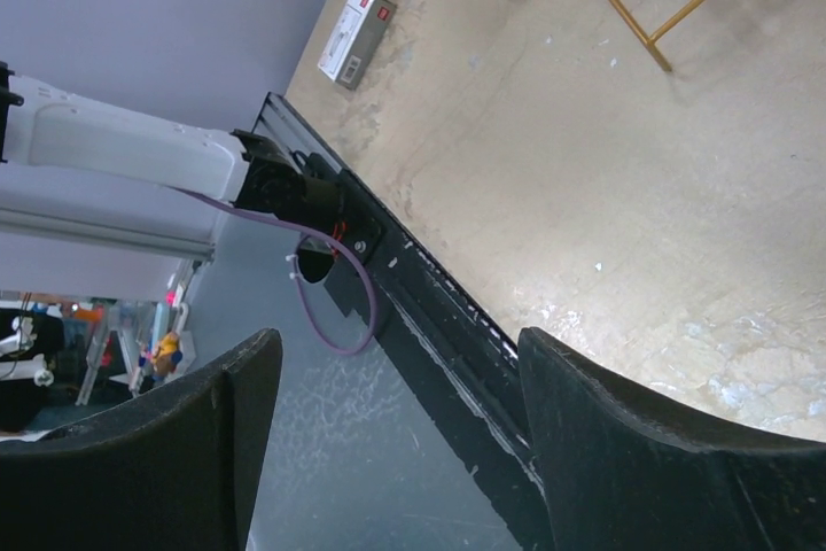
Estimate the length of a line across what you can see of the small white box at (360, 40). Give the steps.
True span ≈ 6.0 cm
Edges: (334, 28), (375, 48)
Apparent span = sqrt((375 - 334)^2 + (48 - 28)^2) = 46 px
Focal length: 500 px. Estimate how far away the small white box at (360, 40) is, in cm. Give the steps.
Distance = focal length * true span / apparent span = 500 * 6.0 / 46 = 65.2 cm
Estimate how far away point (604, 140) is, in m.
0.396
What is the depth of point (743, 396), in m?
0.313
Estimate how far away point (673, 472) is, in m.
0.065
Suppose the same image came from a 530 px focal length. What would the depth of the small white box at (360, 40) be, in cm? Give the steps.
Distance = focal length * true span / apparent span = 530 * 6.0 / 46 = 69.1 cm
